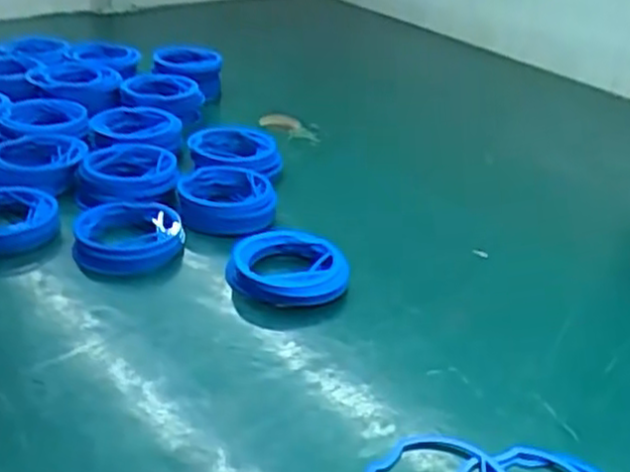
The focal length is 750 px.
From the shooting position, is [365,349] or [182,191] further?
[182,191]

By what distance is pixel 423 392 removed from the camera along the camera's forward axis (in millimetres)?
552

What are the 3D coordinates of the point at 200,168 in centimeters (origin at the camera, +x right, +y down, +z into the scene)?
(-12.3, -7.4, 81.8)

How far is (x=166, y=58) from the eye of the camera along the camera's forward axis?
1.059 meters

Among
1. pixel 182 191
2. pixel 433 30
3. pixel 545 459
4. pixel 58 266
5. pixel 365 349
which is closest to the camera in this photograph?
pixel 545 459

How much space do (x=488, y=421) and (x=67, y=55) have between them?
2.689 feet

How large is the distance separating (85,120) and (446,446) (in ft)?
1.926

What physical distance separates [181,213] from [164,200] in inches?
0.82

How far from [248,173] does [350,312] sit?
240 millimetres

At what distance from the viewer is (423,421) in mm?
521

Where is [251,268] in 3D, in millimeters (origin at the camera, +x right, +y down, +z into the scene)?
(-54, 28, 645)

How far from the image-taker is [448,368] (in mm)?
573

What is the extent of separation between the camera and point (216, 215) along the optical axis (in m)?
0.742

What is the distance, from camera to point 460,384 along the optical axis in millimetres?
567

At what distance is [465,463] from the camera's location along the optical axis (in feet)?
1.603

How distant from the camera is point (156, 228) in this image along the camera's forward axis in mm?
718

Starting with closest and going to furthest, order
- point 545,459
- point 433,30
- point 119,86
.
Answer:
point 545,459 → point 119,86 → point 433,30

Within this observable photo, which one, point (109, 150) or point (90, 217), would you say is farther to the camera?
point (109, 150)

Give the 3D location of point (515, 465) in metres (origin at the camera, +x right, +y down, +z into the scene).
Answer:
(0.133, 0.152, 0.495)

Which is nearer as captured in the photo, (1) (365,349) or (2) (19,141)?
(1) (365,349)

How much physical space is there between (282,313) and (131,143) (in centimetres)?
30.4

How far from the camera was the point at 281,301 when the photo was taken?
25.62 inches

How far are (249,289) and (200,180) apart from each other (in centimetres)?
19.4
